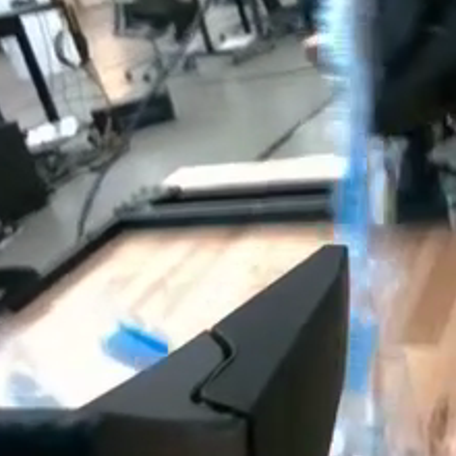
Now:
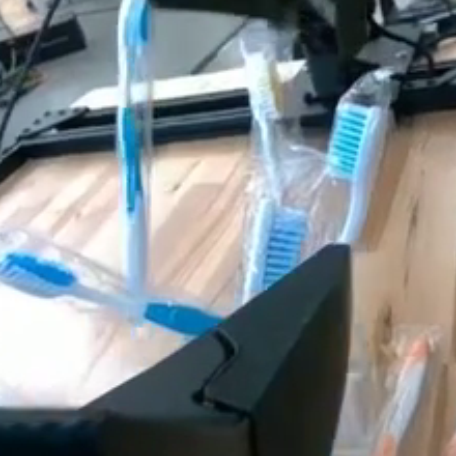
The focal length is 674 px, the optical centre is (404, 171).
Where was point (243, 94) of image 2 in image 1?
[320, 182]
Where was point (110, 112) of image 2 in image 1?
[200, 193]
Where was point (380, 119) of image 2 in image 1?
moved
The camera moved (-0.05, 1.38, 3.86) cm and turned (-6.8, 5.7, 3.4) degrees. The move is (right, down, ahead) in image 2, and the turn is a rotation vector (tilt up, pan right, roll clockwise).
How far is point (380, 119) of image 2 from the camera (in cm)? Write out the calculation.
In image 1: it moved, so can't triangulate
Depth ≈ 24.7 cm
